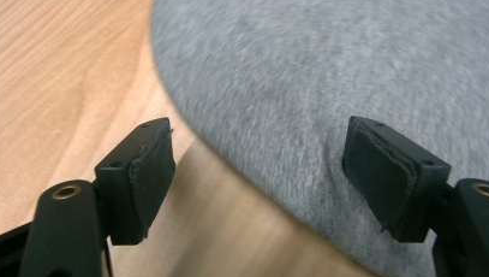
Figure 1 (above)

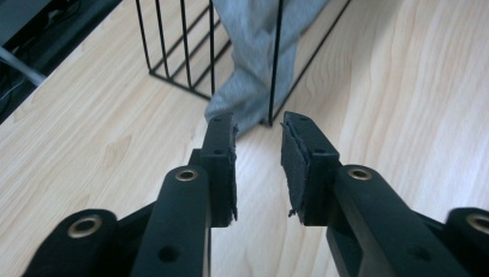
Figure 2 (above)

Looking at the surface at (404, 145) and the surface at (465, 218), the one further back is the surface at (404, 145).
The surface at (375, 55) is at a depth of twenty-four centimetres.
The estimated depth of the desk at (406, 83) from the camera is twenty-two centimetres.
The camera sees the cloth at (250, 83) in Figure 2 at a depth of twenty-one centimetres.
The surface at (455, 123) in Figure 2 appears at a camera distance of twenty centimetres.
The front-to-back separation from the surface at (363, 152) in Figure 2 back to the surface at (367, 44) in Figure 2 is five centimetres.
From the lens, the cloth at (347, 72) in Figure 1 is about eleven centimetres away.
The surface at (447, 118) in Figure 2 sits twenty centimetres from the camera.
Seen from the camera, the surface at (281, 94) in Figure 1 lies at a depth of eleven centimetres.
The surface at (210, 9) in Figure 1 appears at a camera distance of thirteen centimetres.
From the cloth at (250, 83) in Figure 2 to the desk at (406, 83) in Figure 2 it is thirteen centimetres.
